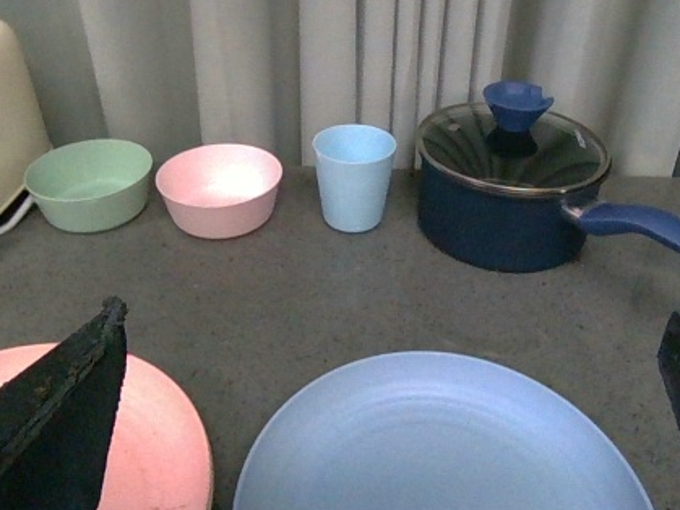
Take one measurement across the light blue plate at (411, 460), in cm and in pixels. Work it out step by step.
Real span ~ 21.2 cm
Edges: (247, 459), (624, 459)
Apparent span = 624 - 247 = 377 px
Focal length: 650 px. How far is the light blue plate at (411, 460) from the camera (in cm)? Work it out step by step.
Depth = focal length * real span / apparent span = 650 * 21.2 / 377 = 36.6 cm
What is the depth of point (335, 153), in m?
0.621
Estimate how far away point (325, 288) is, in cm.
53.6
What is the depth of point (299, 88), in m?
0.688
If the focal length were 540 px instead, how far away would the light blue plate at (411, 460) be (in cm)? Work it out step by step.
Depth = focal length * real span / apparent span = 540 * 21.2 / 377 = 30.4 cm
